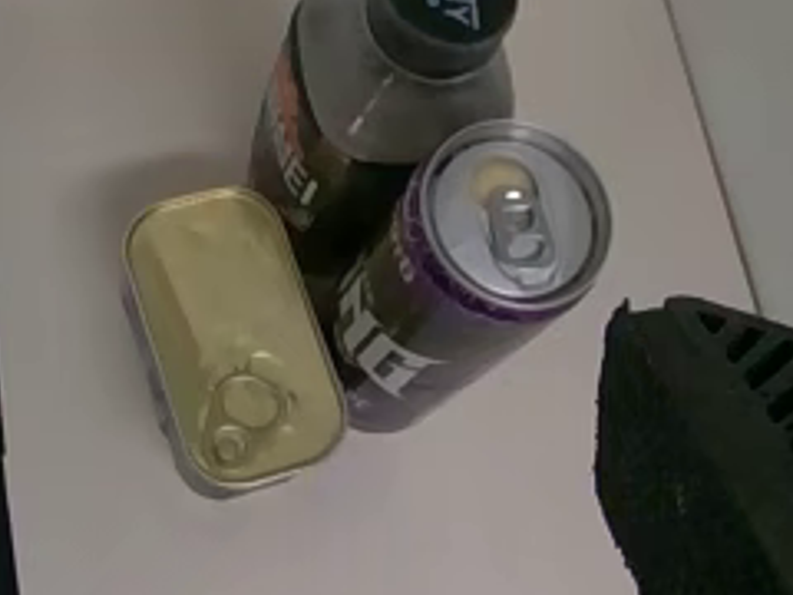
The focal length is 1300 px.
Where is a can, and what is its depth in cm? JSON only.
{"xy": [477, 272], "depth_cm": 34.5}
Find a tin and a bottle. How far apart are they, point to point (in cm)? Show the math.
Tin: at (232, 332), depth: about 43.5 cm
Bottle: at (322, 130), depth: about 39.0 cm
Difference across the image: about 6.9 cm
Depth difference = 43.5 - 39.0 = 4.5 cm
Straight-line distance = sqrt(difference across the image^2 + depth difference^2) = sqrt(6.9^2 + 4.5^2) = 8.2 cm
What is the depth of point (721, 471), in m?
0.09
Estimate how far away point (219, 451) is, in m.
0.42
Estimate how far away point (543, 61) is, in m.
0.55
